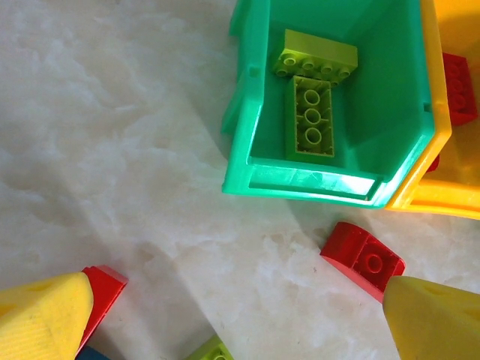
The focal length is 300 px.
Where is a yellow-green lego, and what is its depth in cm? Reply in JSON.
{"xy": [305, 55], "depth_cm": 22.8}
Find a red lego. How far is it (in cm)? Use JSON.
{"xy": [352, 250], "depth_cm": 21.2}
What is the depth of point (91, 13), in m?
0.229
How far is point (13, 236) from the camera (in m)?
0.182
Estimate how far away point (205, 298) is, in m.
0.201
